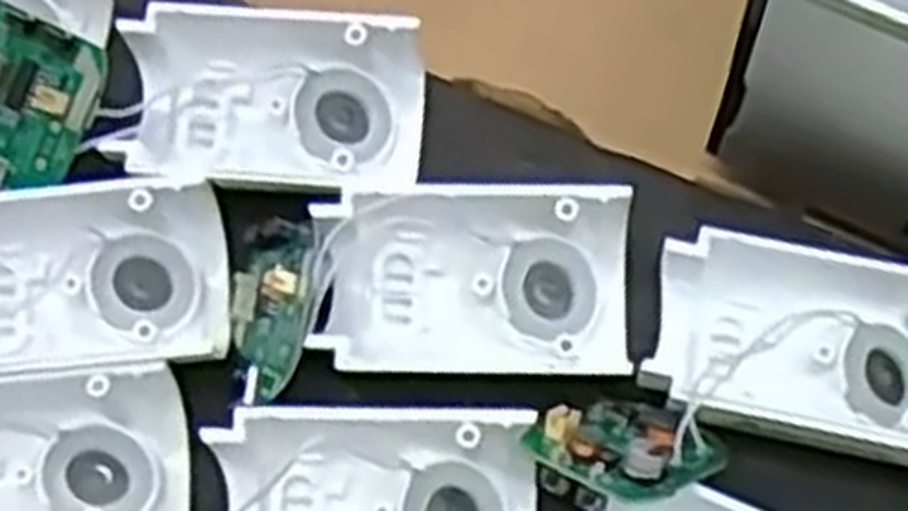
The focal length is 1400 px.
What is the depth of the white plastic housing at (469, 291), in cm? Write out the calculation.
Edges: (322, 276), (626, 276)
Physical size: about 5.6 cm
Apparent size = 626 - 322 = 304 px
Depth = focal length * physical size / apparent size = 1400 * 5.6 / 304 = 25.8 cm
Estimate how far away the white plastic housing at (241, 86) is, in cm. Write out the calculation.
Edges: (99, 141), (420, 162)
Physical size: about 6.2 cm
Apparent size = sqrt((420 - 99)^2 + (162 - 141)^2) = 322 px
Depth = focal length * physical size / apparent size = 1400 * 6.2 / 322 = 27.0 cm
